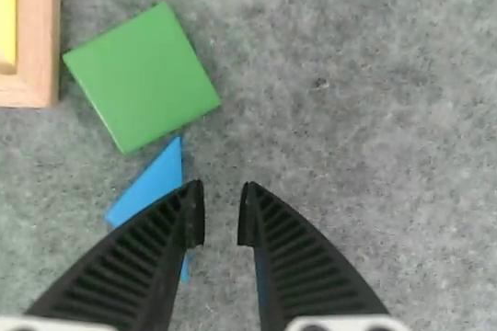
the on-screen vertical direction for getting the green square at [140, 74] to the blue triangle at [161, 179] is down
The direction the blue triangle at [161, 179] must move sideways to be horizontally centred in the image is right.
